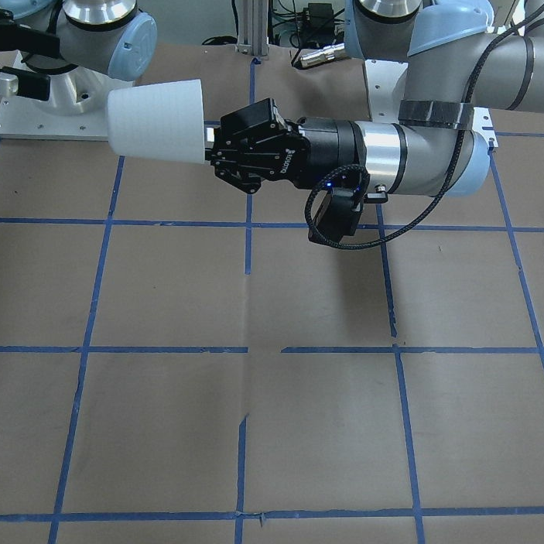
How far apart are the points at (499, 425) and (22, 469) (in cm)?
69.0
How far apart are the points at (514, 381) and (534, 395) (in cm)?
3.5
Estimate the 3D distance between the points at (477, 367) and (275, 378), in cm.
32.4
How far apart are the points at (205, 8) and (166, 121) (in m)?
2.091
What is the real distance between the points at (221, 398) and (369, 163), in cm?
44.1
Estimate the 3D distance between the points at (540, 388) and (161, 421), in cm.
58.3
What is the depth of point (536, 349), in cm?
87.1
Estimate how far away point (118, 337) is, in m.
0.852
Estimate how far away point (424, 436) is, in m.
0.799
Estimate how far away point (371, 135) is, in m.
0.548
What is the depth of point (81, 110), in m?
1.064
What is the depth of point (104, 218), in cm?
95.9
